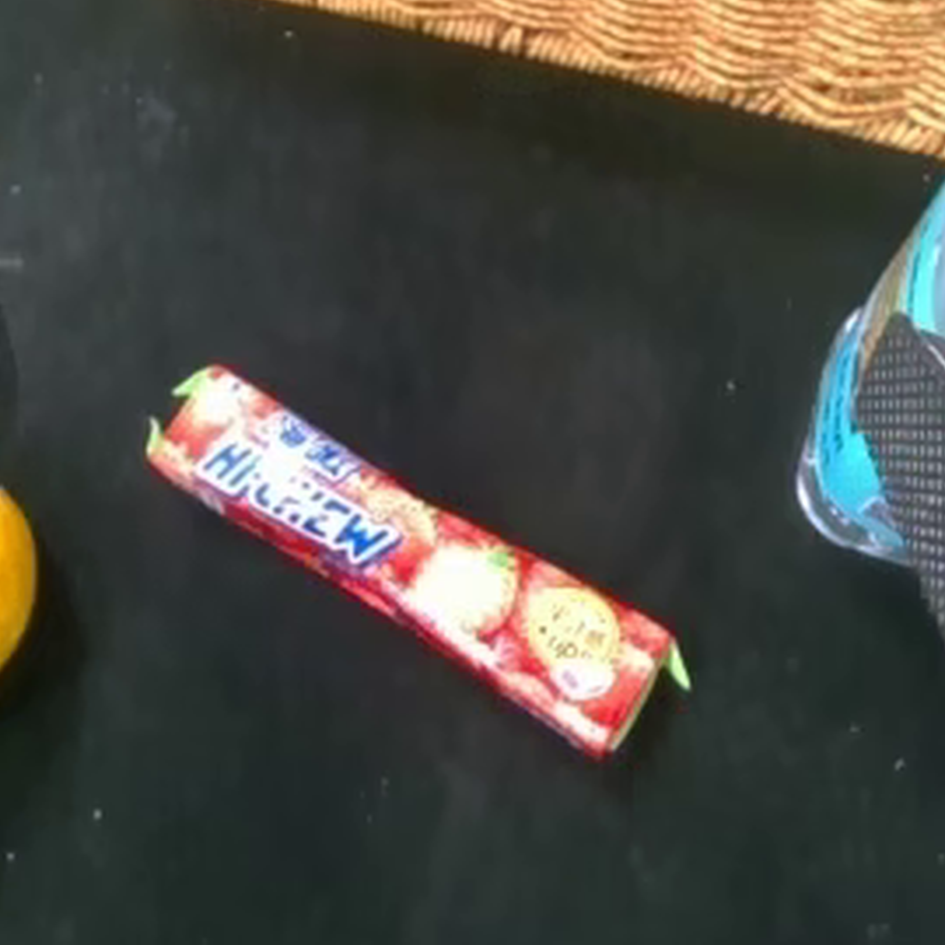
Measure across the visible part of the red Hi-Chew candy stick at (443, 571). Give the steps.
True span: about 12.9 cm
Edges: (176, 396), (645, 703)
Apparent span = sqrt((645 - 176)^2 + (703 - 396)^2) = 561 px
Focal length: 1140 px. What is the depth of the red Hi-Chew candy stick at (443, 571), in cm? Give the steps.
Distance = focal length * true span / apparent span = 1140 * 12.9 / 561 = 26.2 cm
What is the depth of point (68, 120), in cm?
32.7
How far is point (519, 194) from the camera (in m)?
0.293
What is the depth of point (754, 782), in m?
0.240
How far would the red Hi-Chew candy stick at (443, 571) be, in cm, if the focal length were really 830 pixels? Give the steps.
Distance = focal length * true span / apparent span = 830 * 12.9 / 561 = 19.1 cm
